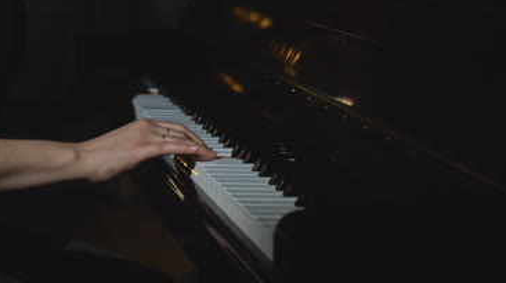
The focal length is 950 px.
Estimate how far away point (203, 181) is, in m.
1.754
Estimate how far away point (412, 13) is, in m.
1.782
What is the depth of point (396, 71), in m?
1.766
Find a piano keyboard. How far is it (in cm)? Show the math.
Position in the image: (227, 182)
Edge pixels: (145, 94), (273, 249)
Apparent size = √((273 − 145)² + (249 − 94)²) = 201 px
Actual size ≈ 35.0 cm
Distance from the camera = focal length × actual size / apparent size = 950 × 35.0 / 201 = 165.4 cm
